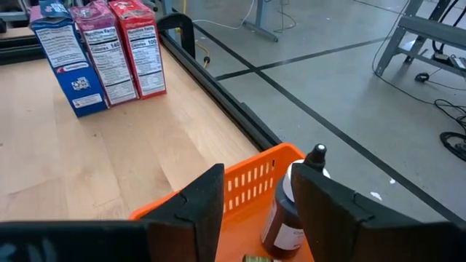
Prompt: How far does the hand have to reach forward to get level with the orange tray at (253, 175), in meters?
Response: I'd say 0.092m.

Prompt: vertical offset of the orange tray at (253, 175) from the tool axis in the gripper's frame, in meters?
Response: The gripper should go 0.057m down.

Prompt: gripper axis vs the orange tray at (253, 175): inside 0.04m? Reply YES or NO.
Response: NO

